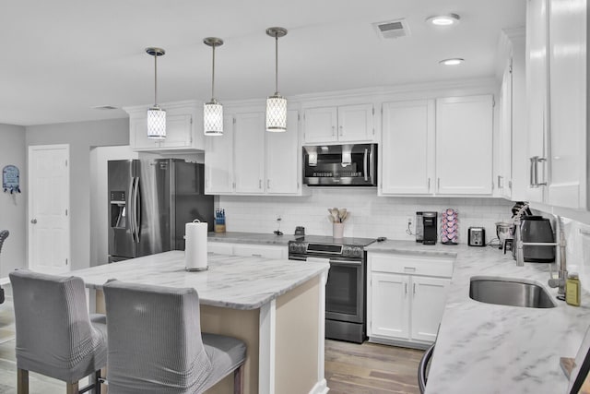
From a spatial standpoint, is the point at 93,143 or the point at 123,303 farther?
the point at 93,143

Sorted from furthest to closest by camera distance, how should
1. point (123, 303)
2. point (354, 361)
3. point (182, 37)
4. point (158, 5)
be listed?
point (354, 361) > point (182, 37) > point (158, 5) > point (123, 303)

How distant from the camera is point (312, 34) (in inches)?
110

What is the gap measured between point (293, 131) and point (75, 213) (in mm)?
3829

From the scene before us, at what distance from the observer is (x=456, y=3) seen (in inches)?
92.7

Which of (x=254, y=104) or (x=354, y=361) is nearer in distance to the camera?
(x=354, y=361)

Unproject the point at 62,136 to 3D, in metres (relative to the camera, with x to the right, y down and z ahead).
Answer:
(-3.47, -0.91, 6.66)

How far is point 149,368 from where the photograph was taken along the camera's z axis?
6.20 ft

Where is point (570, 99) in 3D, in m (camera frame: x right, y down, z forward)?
(0.56, -0.20, 0.90)

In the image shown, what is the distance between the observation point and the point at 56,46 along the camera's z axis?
122 inches

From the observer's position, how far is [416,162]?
4.18 metres

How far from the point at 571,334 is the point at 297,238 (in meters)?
3.16

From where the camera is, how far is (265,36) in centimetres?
285

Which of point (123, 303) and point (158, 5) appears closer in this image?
point (123, 303)

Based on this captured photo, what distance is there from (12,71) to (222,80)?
1.74 m

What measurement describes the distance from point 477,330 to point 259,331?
1063 millimetres

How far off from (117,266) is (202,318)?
862 millimetres

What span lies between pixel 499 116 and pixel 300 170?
6.38ft

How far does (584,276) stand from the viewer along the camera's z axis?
2301mm

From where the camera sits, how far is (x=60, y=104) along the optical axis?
523 cm

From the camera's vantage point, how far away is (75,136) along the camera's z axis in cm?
655

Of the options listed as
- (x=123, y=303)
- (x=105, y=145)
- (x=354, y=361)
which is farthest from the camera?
(x=105, y=145)

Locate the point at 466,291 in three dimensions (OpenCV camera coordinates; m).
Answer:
(0.91, 0.50, 2.38)
